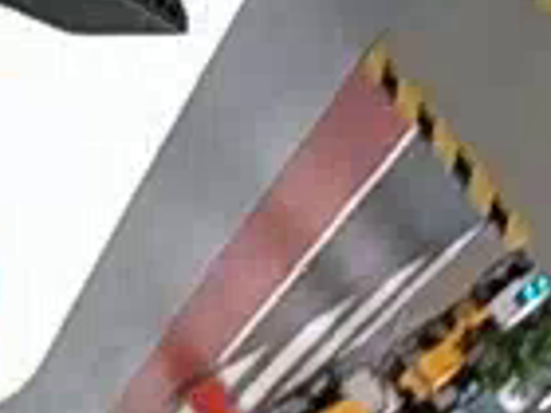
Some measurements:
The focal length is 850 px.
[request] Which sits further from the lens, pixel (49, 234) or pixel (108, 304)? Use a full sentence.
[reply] Of pixel (108, 304) and pixel (49, 234), the more distant from the viewpoint is pixel (108, 304).
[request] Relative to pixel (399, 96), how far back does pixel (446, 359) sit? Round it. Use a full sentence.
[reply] The camera's distance to pixel (446, 359) is greater than its distance to pixel (399, 96) by 20 feet.
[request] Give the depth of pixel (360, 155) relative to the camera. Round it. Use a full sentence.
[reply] The depth of pixel (360, 155) is 12 feet.
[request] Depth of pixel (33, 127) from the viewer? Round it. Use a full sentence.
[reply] In camera coordinates, pixel (33, 127) has a depth of 2 feet.
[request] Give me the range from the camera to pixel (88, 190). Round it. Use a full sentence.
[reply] The camera sees pixel (88, 190) at a depth of 2 feet.
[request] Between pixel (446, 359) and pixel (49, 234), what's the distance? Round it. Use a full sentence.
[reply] Measured in 3D, the distance from pixel (446, 359) to pixel (49, 234) is 28 feet.
